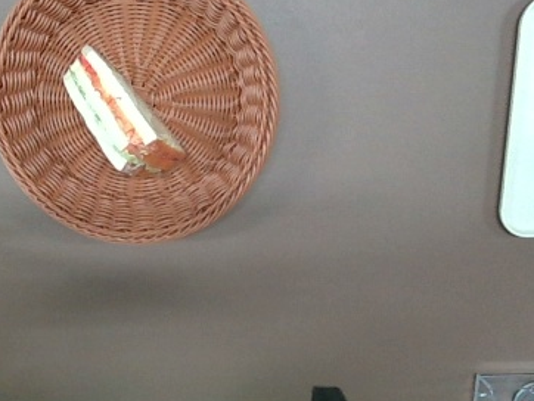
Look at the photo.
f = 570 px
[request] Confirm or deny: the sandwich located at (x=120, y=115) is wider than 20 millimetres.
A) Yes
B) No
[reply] A) Yes
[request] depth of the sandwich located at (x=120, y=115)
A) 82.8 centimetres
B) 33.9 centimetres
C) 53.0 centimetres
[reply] C) 53.0 centimetres
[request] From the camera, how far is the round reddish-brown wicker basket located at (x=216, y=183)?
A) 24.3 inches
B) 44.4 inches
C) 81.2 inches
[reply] A) 24.3 inches
